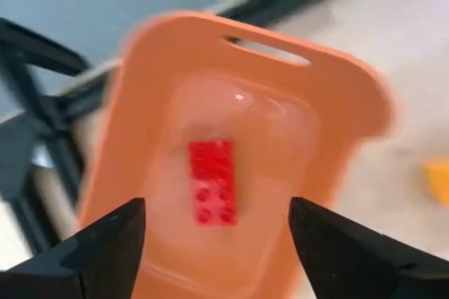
[request] Ignoring left-right and up-down, how far ahead of the fingers along the tool axis is the red block at (214, 182)?
1: 0.188 m
2: 0.047 m
3: 0.094 m
4: 0.024 m
[reply] 3
